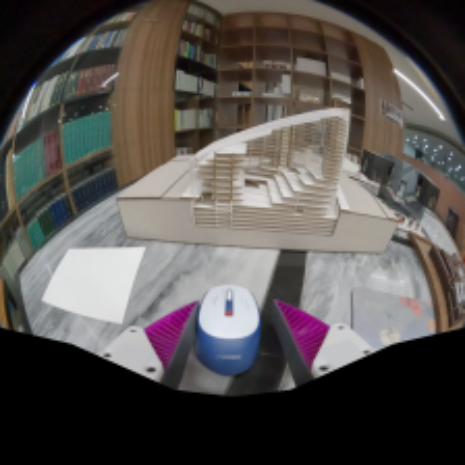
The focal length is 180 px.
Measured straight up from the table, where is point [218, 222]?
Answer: About 0.047 m.
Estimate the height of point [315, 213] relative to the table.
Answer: About 0.075 m.
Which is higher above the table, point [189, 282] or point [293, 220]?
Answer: Point [293, 220].
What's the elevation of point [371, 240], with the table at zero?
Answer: About 0.033 m.
